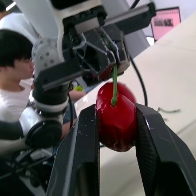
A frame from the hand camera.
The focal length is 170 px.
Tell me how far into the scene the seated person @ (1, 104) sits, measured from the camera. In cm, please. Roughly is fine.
85 centimeters.
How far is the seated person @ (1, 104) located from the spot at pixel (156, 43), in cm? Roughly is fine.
77 centimeters.
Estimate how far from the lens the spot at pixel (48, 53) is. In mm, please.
232 millimeters.
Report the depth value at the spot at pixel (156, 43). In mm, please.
653 millimeters.
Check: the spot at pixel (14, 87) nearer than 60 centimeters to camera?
No.
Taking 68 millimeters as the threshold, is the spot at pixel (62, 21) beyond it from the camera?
Yes.
